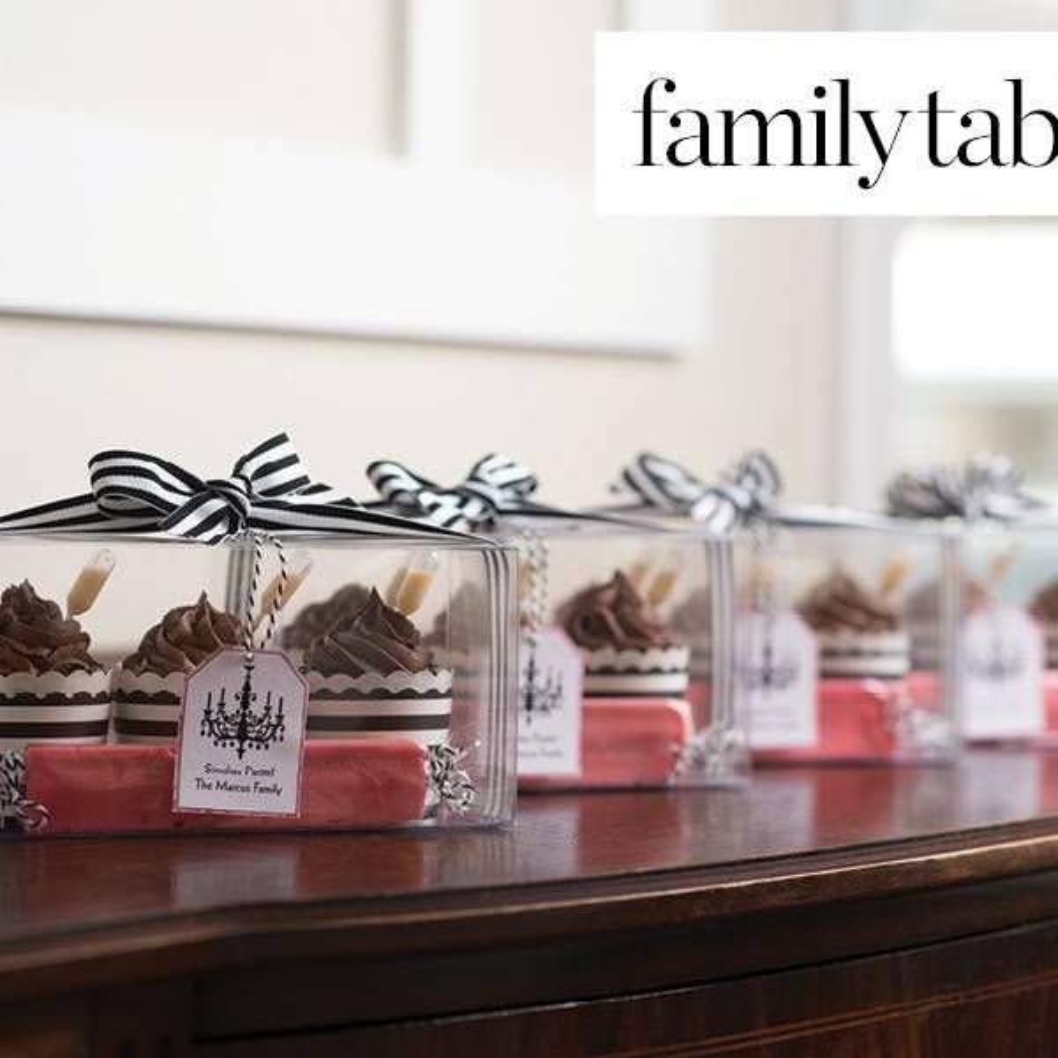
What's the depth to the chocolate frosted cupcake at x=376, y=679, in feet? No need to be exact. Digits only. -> 4
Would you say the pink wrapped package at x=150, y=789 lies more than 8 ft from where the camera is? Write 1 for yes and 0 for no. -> 0
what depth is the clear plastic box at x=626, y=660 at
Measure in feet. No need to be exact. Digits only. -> 5
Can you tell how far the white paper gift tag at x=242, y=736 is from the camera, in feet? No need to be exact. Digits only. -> 4
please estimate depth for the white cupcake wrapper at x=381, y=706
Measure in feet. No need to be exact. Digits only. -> 4
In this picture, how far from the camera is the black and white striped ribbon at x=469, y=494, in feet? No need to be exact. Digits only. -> 4
